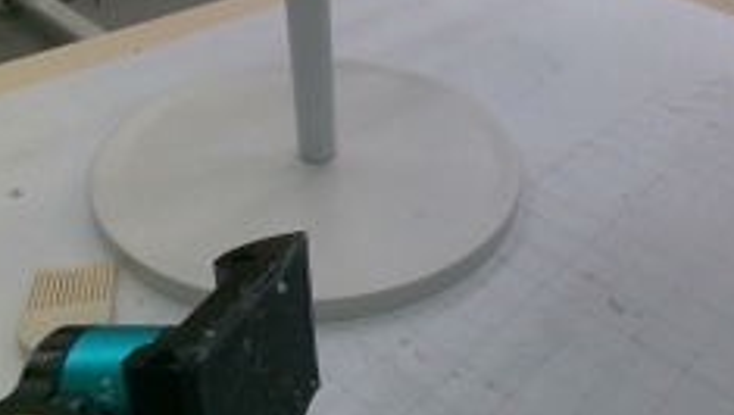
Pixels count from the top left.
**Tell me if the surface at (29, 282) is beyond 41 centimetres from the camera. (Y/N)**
N

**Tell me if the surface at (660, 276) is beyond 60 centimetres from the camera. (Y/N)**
N

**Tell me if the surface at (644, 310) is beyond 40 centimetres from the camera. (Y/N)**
N

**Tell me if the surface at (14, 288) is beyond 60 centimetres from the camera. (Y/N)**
N

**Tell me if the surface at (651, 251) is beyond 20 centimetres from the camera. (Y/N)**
Y

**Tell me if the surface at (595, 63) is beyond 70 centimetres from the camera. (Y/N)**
N

